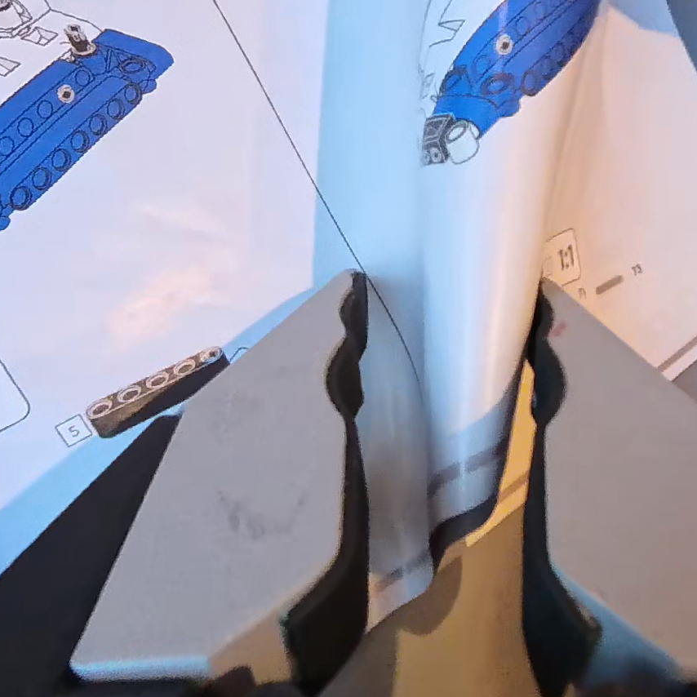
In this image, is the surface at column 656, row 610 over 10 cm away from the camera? No.
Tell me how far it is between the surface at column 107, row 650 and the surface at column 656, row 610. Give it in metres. My estimate is 0.055 m.
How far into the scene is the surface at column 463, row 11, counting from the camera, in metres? Its depth is about 0.115 m.
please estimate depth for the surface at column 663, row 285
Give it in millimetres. 183 mm or so.
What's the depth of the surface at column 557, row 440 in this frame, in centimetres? 8.7 cm from the camera.
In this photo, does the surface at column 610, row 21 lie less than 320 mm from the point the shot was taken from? Yes.
